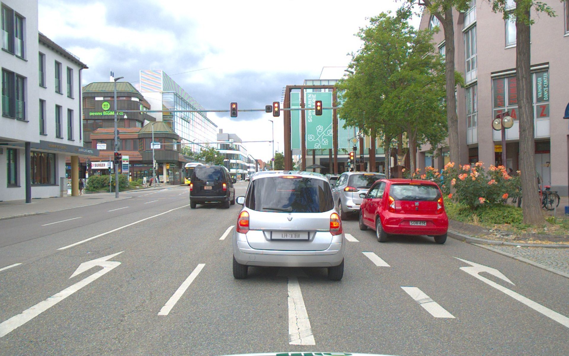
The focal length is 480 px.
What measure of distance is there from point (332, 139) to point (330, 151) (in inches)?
244

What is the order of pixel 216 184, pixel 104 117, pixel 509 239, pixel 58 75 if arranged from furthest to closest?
pixel 104 117
pixel 58 75
pixel 216 184
pixel 509 239

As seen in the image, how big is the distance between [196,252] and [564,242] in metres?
7.99

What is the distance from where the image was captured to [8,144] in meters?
27.8

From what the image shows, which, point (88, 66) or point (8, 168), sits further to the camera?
point (88, 66)

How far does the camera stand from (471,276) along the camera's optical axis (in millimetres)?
7497

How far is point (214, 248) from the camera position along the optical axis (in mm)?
9947

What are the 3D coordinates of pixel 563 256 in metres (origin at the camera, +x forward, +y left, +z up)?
(9.34, -5.35, -1.51)

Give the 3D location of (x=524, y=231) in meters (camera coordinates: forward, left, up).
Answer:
(11.20, -5.50, -1.25)

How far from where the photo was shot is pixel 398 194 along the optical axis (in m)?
11.2

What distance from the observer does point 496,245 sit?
35.3ft

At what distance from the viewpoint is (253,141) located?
65131mm

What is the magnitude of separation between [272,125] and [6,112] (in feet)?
139

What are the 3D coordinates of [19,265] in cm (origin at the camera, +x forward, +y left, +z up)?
(782, 441, -141)

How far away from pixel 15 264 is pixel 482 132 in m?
27.7

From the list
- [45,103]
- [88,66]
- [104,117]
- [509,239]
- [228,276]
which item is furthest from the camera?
[104,117]

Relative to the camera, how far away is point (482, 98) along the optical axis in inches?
1175

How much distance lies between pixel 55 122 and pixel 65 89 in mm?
3232

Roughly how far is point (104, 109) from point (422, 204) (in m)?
74.8

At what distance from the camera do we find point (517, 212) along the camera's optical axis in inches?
561

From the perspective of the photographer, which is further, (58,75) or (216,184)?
(58,75)

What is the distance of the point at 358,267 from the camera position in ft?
26.4

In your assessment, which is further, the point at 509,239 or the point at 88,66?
the point at 88,66
